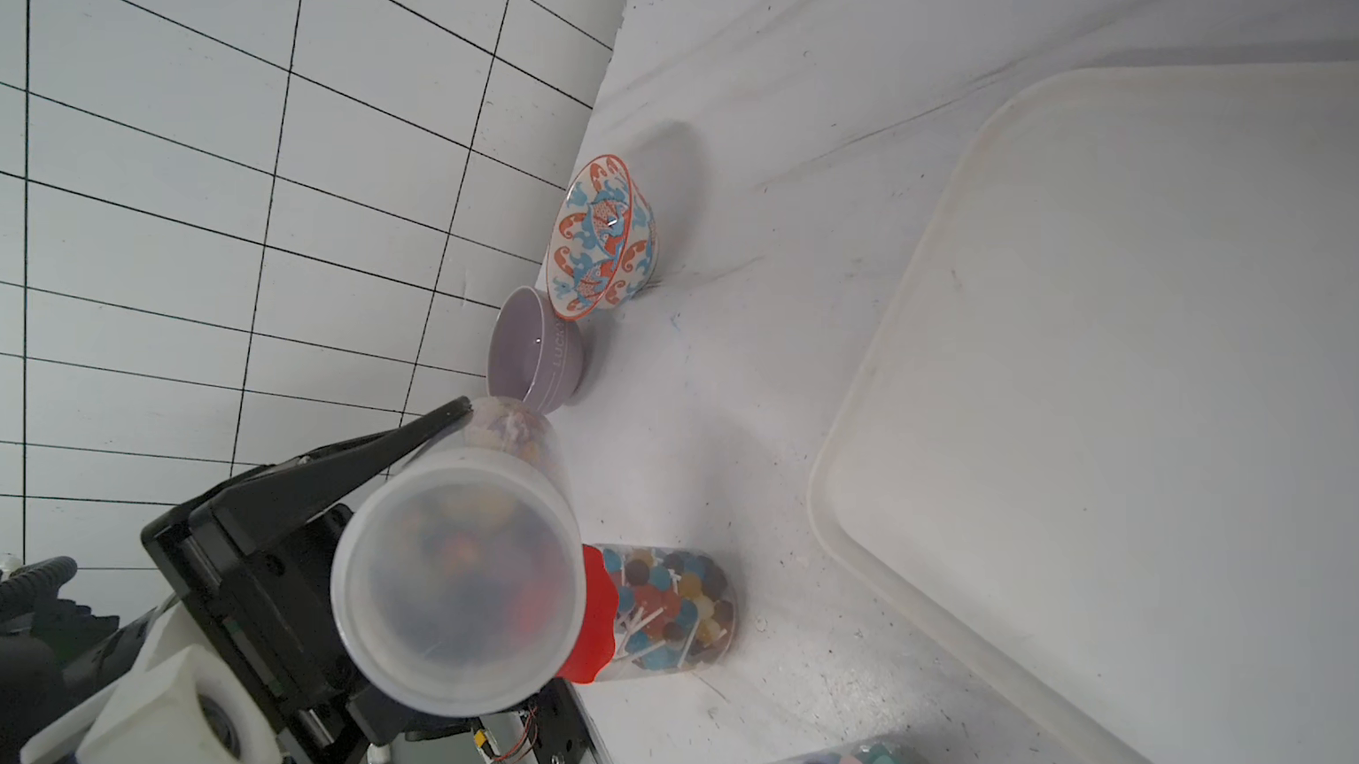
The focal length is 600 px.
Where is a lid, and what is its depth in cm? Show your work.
Position in the image: (459, 574)
Edges: (435, 451), (480, 711)
Span in the image = sqrt((480 - 435)**2 + (711 - 451)**2) = 264 px
Physical span ~ 5.4 cm
Distance from the camera = focal length * physical span / span in the image = 600 * 5.4 / 264 = 12.3 cm
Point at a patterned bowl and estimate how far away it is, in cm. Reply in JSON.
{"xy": [601, 198], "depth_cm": 50.3}
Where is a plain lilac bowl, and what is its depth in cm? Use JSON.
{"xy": [554, 350], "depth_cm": 50.5}
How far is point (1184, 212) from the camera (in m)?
0.22
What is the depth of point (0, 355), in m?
0.52
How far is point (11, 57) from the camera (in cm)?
43.8
